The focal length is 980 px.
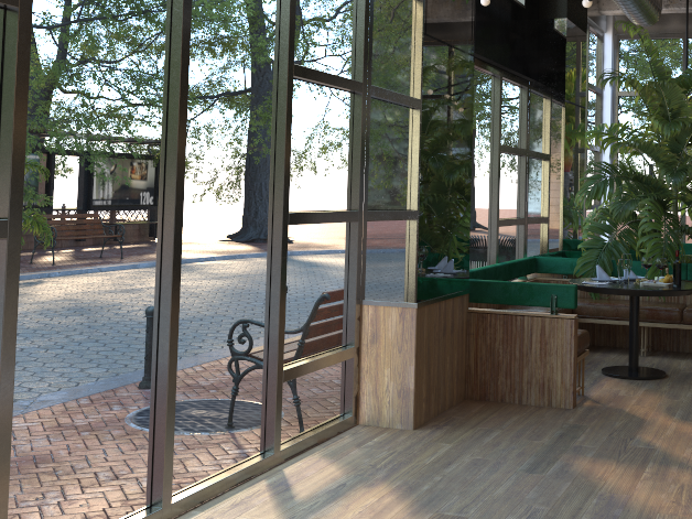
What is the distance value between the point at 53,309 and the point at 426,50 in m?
3.08

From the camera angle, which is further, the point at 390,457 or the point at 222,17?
the point at 390,457

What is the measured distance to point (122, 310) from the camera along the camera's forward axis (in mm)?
4300

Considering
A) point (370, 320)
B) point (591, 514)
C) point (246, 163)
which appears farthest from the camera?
point (370, 320)

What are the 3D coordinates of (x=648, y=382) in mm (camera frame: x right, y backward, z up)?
(2393, -7685, -983)

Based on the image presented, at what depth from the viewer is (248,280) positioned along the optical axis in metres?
5.19

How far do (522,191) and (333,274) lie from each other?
4242 mm

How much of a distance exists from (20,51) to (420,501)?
8.92ft

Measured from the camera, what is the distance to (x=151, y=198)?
4.41 metres

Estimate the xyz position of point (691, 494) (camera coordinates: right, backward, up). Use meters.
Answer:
(1.72, -4.87, -1.17)

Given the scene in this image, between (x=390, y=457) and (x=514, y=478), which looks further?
(x=390, y=457)

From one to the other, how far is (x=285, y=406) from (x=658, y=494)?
205cm

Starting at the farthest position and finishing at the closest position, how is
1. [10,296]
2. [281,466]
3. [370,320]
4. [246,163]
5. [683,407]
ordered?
[683,407]
[370,320]
[281,466]
[246,163]
[10,296]

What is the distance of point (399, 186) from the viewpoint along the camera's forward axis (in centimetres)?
616

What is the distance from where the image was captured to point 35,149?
12.4ft

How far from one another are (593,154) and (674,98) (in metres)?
3.64

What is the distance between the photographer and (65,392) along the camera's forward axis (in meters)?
4.03

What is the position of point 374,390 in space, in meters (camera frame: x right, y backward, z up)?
(0.19, -6.30, -0.81)

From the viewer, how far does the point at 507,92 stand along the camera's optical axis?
9.28 meters

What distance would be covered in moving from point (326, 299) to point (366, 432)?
2.82 ft

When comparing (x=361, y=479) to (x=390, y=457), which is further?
(x=390, y=457)

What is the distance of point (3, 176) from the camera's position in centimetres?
360

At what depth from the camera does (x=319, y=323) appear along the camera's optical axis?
5940mm
